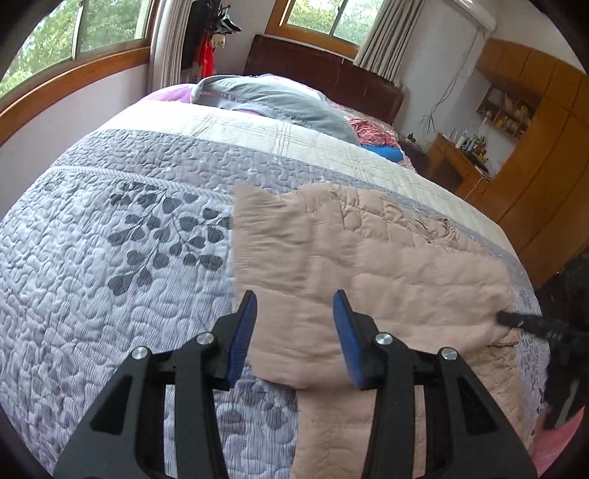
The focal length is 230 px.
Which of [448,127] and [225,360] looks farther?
[448,127]

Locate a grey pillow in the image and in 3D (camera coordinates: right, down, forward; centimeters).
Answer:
(272, 103), at (-8.5, -49.0, 68.9)

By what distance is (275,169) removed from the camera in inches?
13.81

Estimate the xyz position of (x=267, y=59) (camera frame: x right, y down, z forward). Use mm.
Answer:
(-310, -1893, 1767)

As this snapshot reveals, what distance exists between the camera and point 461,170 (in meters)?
1.914

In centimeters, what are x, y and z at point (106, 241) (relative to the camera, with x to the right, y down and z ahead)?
(-20.8, -0.1, 18.3)

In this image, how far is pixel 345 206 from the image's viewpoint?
11.97 inches

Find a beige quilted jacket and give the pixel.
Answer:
(368, 265)

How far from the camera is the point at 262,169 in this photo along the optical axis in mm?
341

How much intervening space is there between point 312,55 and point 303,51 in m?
0.104

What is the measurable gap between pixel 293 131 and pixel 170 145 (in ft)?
0.934

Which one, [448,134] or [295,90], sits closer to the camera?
[295,90]

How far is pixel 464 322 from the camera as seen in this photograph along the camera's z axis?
170mm

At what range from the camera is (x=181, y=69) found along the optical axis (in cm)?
123.7

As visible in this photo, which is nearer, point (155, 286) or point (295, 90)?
point (155, 286)

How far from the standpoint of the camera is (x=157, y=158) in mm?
290

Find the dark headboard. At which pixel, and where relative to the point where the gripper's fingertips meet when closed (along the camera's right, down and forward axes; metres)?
(324, 74), offset (0.289, -1.799, 1.753)

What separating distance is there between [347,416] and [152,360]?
134mm

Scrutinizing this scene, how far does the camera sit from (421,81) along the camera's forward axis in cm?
184.7

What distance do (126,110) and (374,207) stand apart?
627mm
